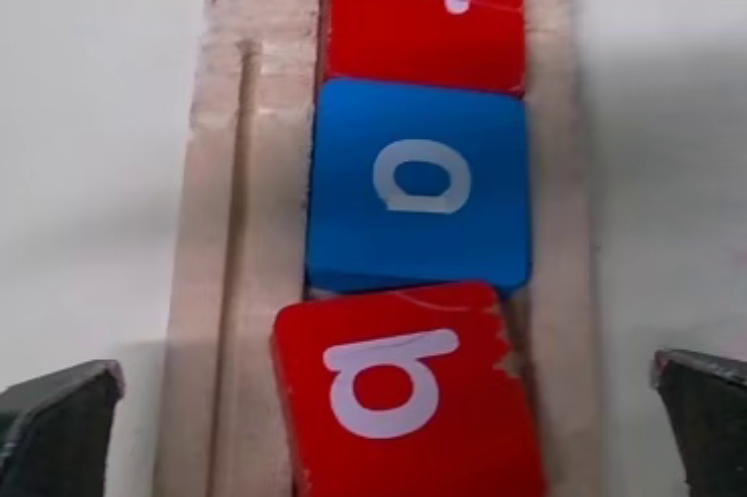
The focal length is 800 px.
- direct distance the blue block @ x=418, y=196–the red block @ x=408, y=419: 3.4 centimeters
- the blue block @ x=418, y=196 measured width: 3.2 centimeters
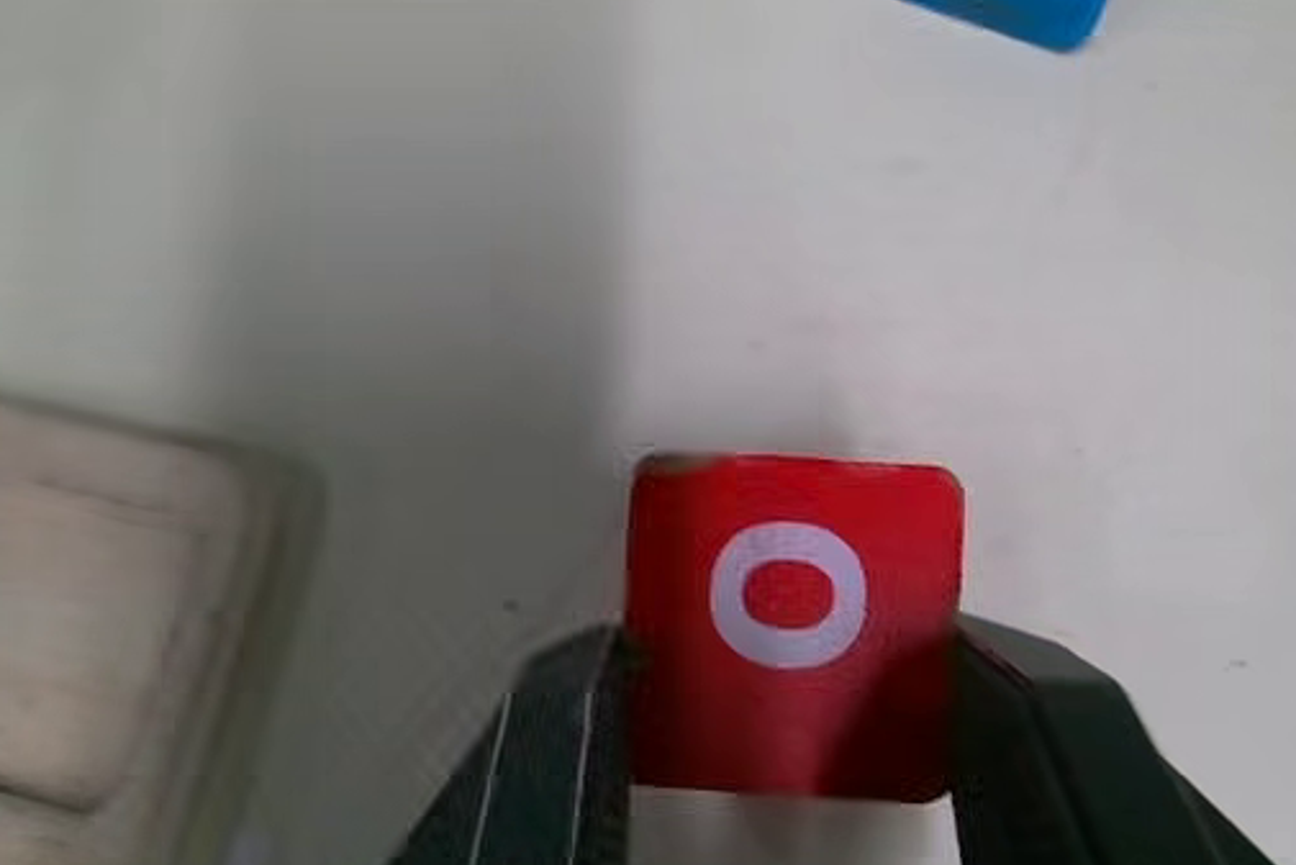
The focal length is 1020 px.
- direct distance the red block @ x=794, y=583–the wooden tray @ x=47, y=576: 10.0 centimeters
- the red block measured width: 3.0 centimeters
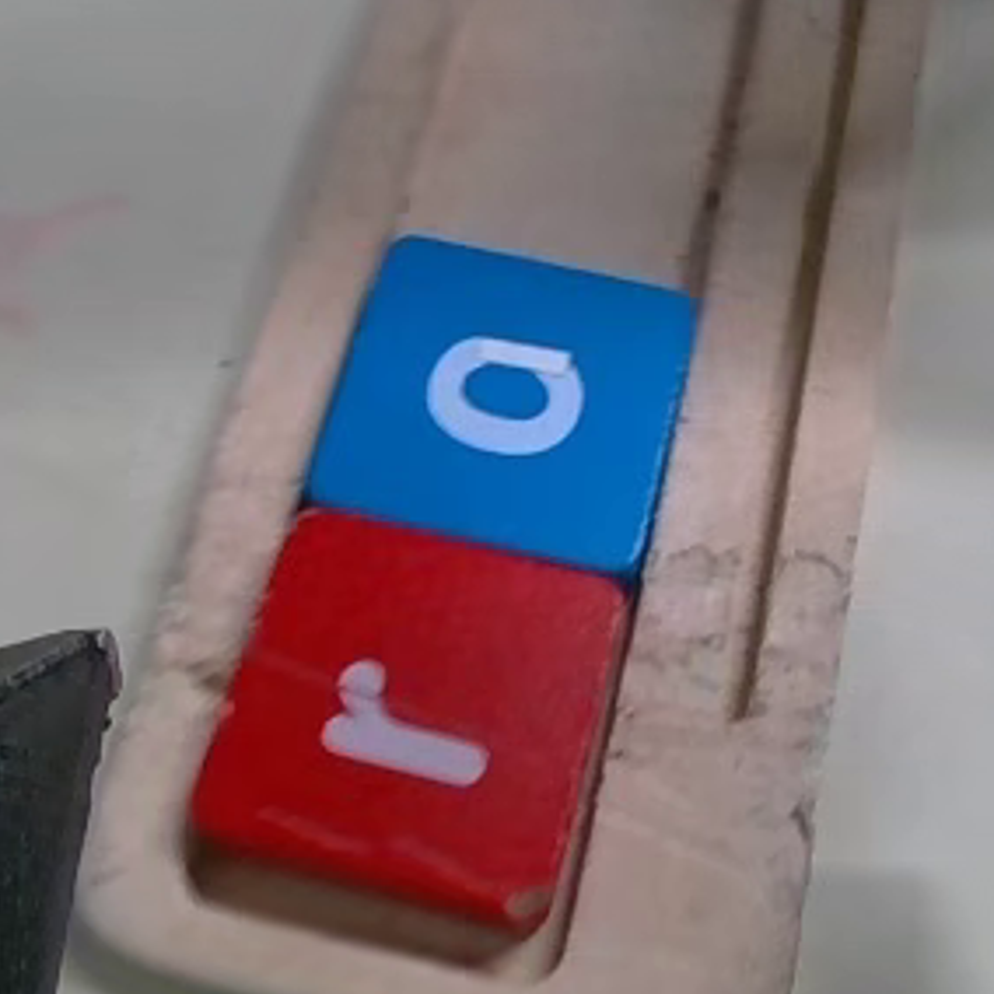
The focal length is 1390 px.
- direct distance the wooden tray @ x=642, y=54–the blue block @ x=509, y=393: 6.0 centimeters
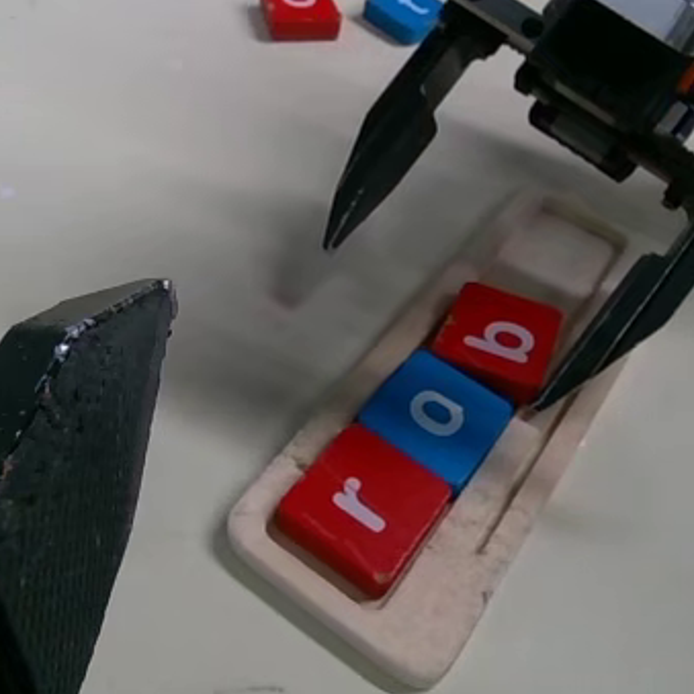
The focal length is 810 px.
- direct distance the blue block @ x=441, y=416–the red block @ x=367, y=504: 3.5 centimeters
